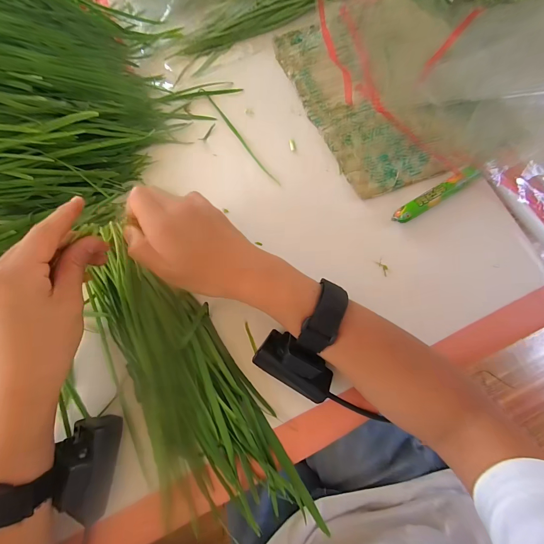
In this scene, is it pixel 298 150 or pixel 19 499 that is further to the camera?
pixel 298 150

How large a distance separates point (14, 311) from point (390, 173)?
36.5 centimetres

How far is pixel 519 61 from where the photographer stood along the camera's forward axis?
0.391 metres

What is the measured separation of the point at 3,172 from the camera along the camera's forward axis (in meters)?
0.278

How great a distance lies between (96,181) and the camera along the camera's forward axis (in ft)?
1.039

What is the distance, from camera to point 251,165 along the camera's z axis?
34.7 cm

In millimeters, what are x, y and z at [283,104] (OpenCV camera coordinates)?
(15, -217, 374)

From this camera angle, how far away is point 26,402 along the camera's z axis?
0.192 meters

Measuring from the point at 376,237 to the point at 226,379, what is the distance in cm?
21.2

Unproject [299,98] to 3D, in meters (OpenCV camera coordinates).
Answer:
(0.035, -0.225, 0.376)

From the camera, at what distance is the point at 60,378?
0.677 ft

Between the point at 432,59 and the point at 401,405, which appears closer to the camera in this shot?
the point at 401,405

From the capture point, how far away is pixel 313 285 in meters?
0.239

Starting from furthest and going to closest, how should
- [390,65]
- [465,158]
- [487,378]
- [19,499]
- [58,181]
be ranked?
[487,378] → [390,65] → [465,158] → [58,181] → [19,499]

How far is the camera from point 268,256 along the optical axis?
239mm

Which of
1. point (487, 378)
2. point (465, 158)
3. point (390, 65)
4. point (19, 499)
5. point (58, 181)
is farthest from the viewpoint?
point (487, 378)

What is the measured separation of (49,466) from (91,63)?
410 mm

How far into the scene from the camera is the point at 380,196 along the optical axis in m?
0.330

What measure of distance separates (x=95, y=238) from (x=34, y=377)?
10.7 cm

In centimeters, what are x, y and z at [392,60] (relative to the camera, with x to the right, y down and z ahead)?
(15.6, -27.4, 37.7)

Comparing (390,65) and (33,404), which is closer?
(33,404)

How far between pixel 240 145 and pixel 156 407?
29.8cm

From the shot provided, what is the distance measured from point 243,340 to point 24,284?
0.569 ft
